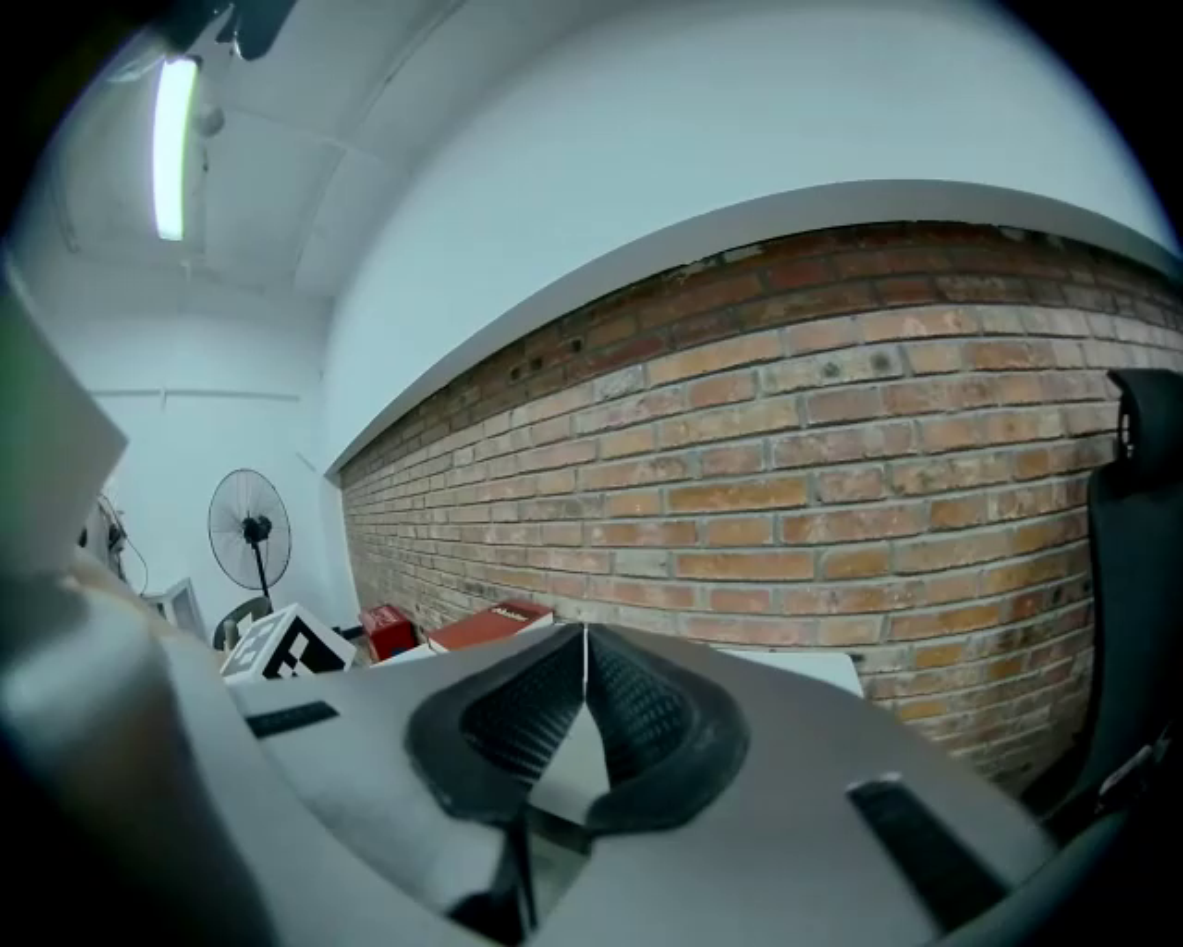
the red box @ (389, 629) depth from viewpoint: 1010 millimetres
